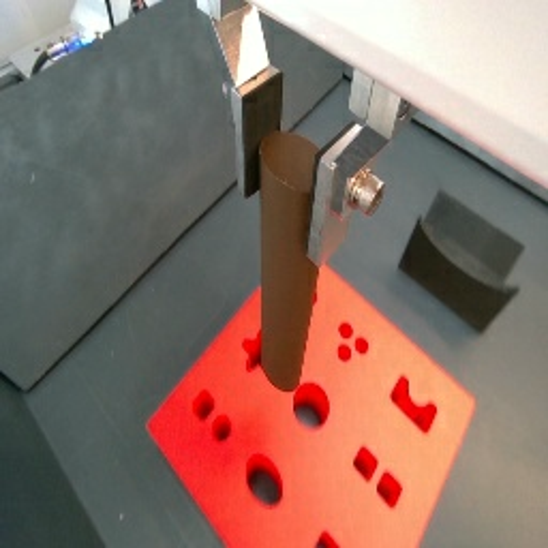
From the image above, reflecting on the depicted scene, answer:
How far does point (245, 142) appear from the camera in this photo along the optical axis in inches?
5.68

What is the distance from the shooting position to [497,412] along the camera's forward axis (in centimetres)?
37.3

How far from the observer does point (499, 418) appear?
370 mm

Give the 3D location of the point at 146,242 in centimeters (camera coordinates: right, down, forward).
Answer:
(-15.9, -3.3, 43.9)

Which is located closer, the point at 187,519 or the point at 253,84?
the point at 253,84

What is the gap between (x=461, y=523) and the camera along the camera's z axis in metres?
0.326

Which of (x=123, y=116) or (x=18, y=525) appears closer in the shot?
(x=18, y=525)

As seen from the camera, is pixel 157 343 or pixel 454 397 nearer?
pixel 454 397

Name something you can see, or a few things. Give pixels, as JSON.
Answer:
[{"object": "red block", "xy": [298, 420]}]

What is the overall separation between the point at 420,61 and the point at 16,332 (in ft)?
1.417

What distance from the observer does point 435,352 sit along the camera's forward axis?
0.405 m

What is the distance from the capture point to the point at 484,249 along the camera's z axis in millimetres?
452

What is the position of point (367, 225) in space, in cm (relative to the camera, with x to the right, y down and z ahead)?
(14.5, -5.5, 48.9)

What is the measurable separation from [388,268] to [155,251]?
315 millimetres

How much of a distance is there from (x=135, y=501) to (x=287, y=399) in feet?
0.558

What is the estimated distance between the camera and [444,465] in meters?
0.303

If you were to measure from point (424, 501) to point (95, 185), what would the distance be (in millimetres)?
429

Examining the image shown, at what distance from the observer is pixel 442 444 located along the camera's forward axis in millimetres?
310
